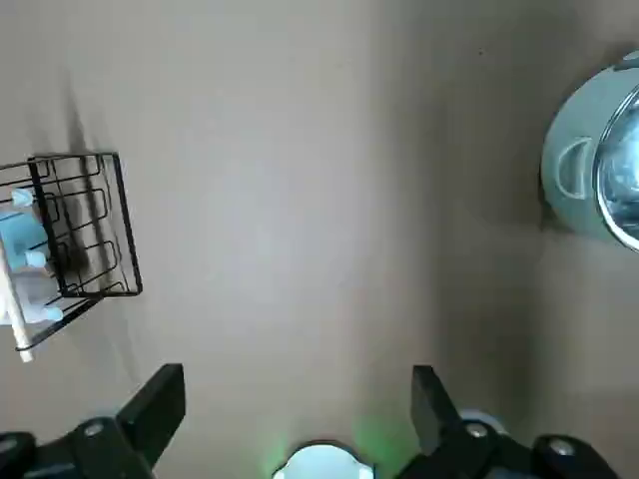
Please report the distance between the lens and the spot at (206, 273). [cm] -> 63.0 cm
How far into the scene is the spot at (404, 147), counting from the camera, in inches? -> 22.2 in
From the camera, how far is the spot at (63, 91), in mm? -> 557 mm
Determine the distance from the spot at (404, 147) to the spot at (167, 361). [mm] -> 538 mm
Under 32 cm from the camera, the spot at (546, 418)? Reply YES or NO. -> NO
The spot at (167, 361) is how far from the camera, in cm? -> 67.9 cm
